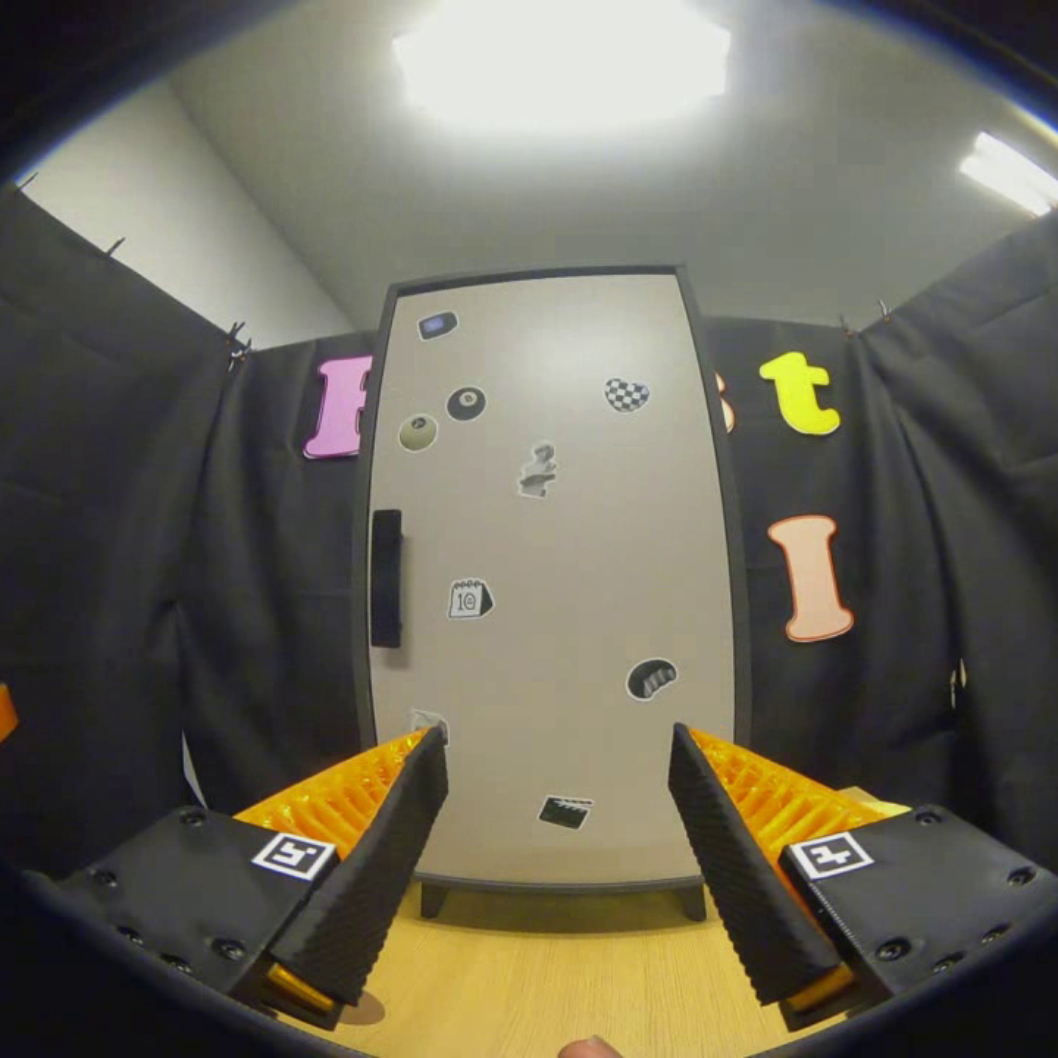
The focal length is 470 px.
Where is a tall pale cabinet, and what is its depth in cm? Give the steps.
Location: (556, 588)
Edges: (367, 585), (733, 577)
Size in the image = √((733 - 367)² + (585 - 577)²) = 366 px
Actual size ≈ 34.0 cm
Depth = focal length · actual size / size in the image = 470 · 34.0 / 366 = 43.7 cm
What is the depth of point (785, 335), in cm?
100.7
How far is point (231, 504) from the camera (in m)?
0.928
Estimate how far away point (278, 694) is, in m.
0.847
